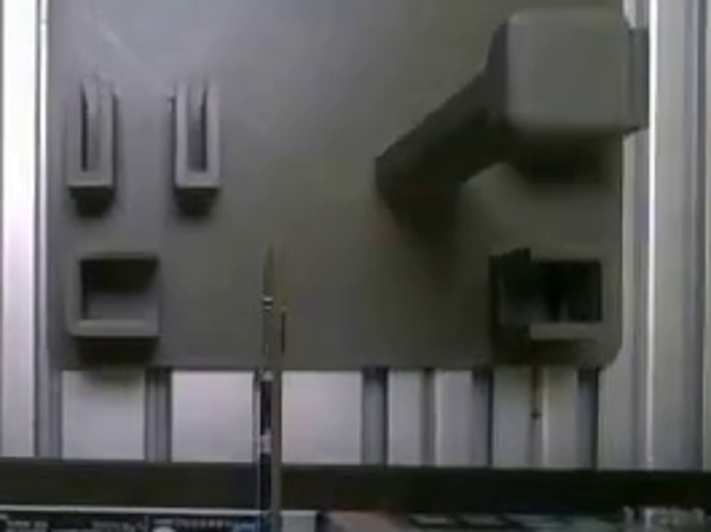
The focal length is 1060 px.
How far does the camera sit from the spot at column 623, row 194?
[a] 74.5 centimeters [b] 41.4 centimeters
[b]
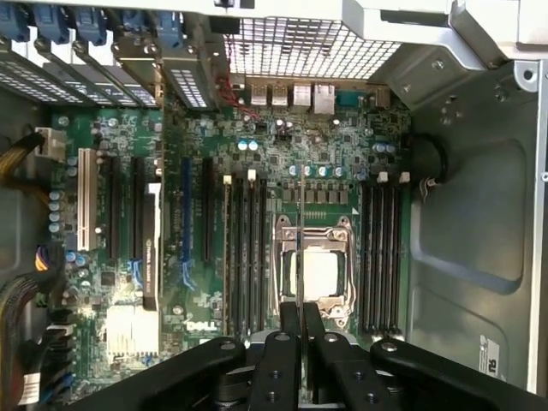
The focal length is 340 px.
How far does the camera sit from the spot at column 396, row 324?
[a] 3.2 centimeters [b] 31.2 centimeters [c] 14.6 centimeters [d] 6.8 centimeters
[b]
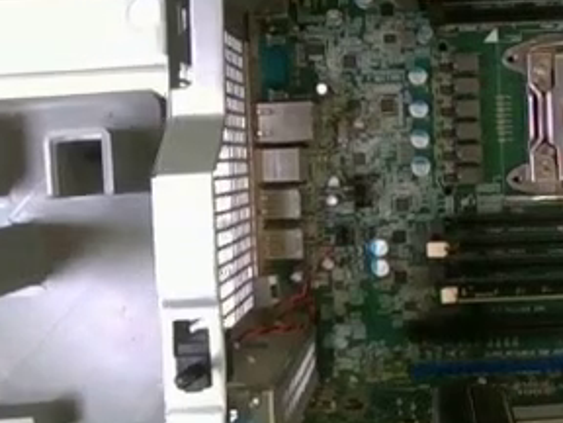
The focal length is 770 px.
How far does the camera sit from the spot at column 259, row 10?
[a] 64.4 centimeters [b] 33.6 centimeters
[b]
